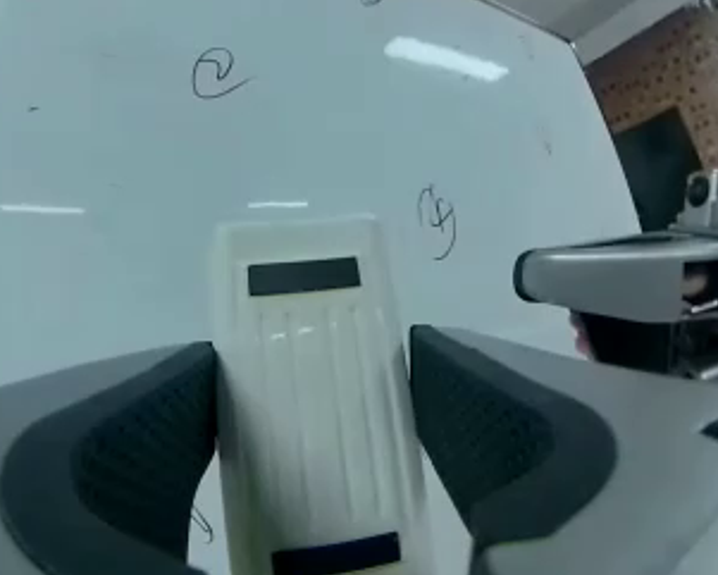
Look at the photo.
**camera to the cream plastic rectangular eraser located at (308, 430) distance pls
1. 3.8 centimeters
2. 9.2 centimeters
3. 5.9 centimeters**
2

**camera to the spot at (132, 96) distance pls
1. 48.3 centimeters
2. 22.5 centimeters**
2

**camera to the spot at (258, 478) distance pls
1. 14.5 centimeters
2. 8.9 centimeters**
2

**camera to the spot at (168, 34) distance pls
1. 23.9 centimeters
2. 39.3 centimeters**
1

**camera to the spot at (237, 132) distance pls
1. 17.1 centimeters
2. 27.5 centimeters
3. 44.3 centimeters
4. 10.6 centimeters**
2

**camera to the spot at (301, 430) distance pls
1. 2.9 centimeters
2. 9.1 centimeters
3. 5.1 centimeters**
2

